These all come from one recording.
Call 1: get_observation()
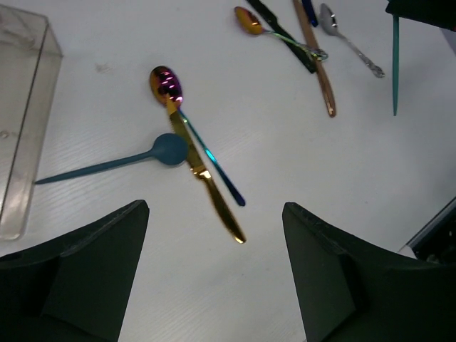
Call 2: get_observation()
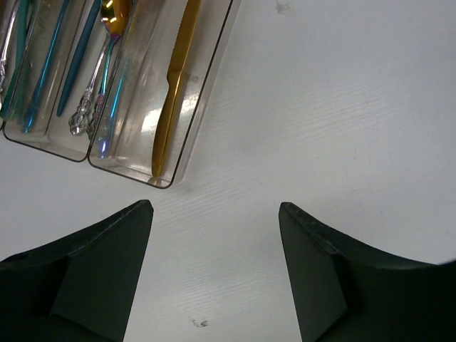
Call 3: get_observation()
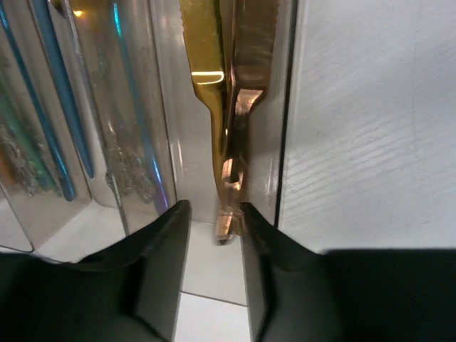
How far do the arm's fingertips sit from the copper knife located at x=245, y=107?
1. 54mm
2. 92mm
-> 1
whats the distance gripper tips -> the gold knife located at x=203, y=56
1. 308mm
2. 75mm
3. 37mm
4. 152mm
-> 2
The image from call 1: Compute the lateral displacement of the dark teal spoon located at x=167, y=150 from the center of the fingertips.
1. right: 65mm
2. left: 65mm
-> 2
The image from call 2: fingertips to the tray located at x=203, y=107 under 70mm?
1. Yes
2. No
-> 2
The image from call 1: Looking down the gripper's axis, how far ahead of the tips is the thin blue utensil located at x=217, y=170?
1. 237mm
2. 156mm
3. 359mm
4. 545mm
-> 2
